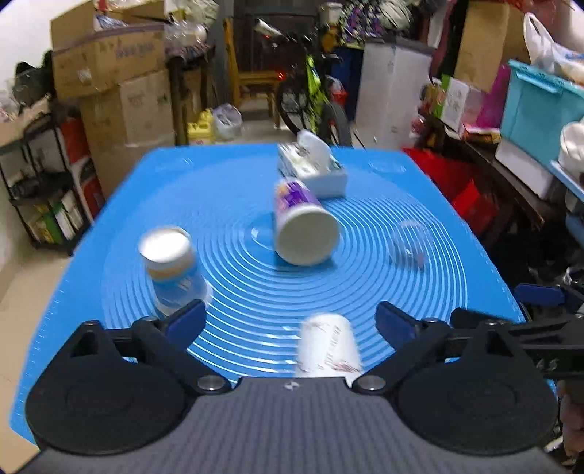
**Question:** I'm trying to tell which is farther from the camera, the white tissue box at (314,171) or the blue mat at (237,171).
**Answer:** The blue mat.

**Question:** Checking: how far is the spot at pixel (156,118) from my camera right now?
**Answer:** 1.030 m.

**Question:** How much more distant than the spot at pixel (304,229) is the spot at pixel (479,96)?
**Answer:** 0.444 m.

**Question:** whether the spot at pixel (513,144) is farther from the viewer than the spot at pixel (384,28)
(Y/N)
**Answer:** N.

**Question:** Could you estimate how far the spot at pixel (302,342) is from the camera?
**Answer:** 0.221 m.

**Question:** What's the camera depth reading for the spot at pixel (511,269)?
**Answer:** 0.672 m.

**Question:** How far is the blue mat at (237,171) located from the white tissue box at (314,171)?
**Answer:** 0.179 m.

